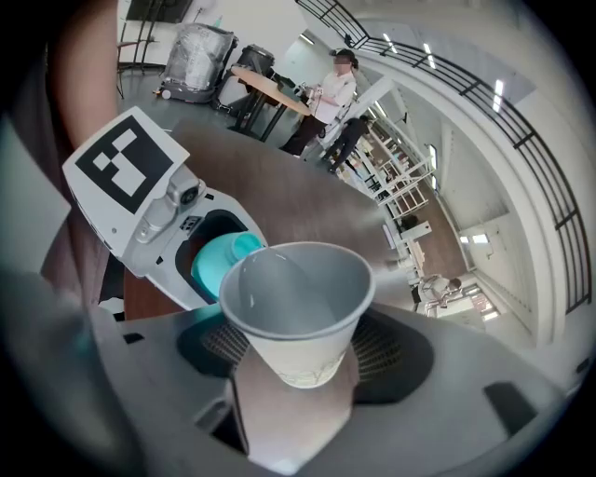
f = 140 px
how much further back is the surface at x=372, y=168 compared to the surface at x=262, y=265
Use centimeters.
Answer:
234.7
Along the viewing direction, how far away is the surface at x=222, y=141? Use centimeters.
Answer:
31.1
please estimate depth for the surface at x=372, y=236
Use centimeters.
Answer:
65.1
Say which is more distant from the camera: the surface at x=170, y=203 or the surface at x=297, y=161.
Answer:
surface at x=297, y=161
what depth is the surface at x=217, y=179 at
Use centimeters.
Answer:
26.2
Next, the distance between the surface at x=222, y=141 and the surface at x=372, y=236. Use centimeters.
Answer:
71.6
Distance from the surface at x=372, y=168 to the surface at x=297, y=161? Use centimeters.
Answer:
261.8
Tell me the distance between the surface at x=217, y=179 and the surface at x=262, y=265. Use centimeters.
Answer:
26.3
